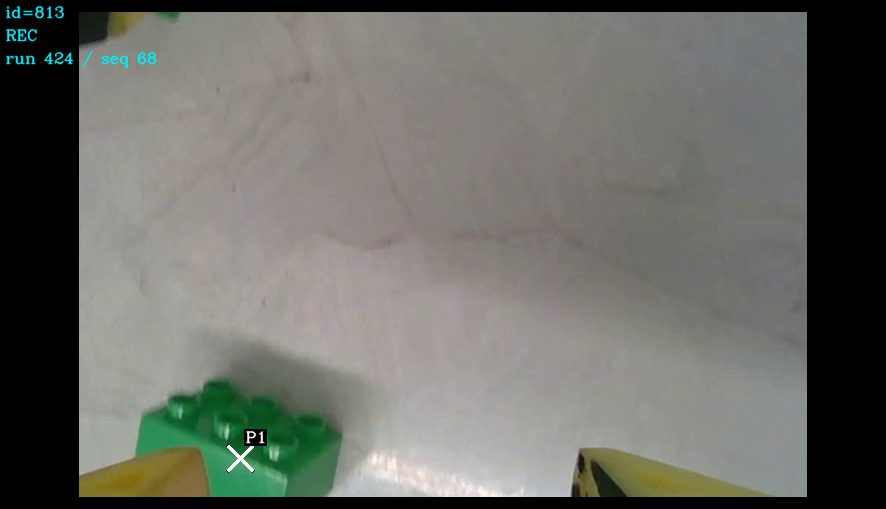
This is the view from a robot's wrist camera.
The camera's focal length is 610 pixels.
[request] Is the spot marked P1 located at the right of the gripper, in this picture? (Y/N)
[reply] N
